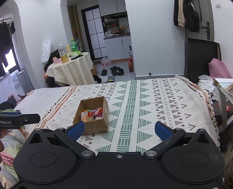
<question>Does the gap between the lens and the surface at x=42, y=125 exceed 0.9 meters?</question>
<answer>Nope</answer>
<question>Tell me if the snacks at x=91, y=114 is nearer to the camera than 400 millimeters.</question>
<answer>Nope</answer>
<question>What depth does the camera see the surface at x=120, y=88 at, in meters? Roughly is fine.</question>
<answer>0.86 meters</answer>
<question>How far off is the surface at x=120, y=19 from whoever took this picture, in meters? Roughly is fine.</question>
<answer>2.65 meters</answer>
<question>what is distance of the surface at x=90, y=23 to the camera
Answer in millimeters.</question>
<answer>2832 millimeters</answer>
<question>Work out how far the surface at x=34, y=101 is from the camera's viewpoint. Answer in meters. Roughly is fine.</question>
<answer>0.95 meters</answer>
